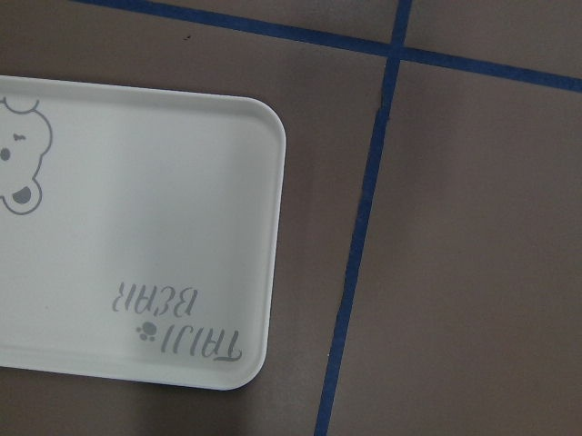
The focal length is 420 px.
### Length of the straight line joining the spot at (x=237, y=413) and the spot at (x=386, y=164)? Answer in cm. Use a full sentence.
Between the spot at (x=237, y=413) and the spot at (x=386, y=164), the distance is 23.0 cm.

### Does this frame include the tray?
yes

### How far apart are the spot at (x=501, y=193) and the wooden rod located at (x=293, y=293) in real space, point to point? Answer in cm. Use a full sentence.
I can't tell, because I don't see any wooden rod.

